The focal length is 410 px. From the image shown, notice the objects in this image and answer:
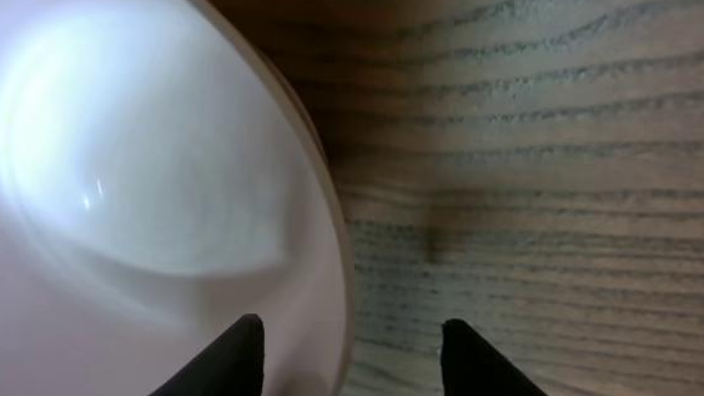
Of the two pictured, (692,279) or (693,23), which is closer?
(693,23)

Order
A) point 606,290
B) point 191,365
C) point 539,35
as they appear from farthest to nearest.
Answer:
1. point 606,290
2. point 539,35
3. point 191,365

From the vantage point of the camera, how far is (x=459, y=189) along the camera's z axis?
0.104 metres

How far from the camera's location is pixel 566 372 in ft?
0.396

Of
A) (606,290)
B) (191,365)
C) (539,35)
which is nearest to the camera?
(191,365)

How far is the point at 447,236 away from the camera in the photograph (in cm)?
10.9

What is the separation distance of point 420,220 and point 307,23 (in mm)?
57

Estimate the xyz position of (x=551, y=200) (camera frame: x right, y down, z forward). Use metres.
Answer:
(0.051, 0.001, 0.102)

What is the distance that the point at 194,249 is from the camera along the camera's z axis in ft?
0.373

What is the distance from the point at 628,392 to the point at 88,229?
166 mm

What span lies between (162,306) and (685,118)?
14.7cm

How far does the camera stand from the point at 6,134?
10.7 cm

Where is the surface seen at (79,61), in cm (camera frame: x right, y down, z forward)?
(-6.6, -3.3, 9.8)

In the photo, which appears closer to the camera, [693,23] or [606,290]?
[693,23]

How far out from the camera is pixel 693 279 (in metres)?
0.105

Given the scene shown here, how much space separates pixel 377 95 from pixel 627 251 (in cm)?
7.7

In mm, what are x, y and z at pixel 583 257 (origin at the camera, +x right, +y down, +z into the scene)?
(62, 16, 107)

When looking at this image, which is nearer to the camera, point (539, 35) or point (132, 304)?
point (539, 35)

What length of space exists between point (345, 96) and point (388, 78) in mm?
12

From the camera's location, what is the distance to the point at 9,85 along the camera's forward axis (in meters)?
0.102

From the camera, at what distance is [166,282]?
11.9 centimetres

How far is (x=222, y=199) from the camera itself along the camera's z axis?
0.350 feet

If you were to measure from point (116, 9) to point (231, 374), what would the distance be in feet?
0.272
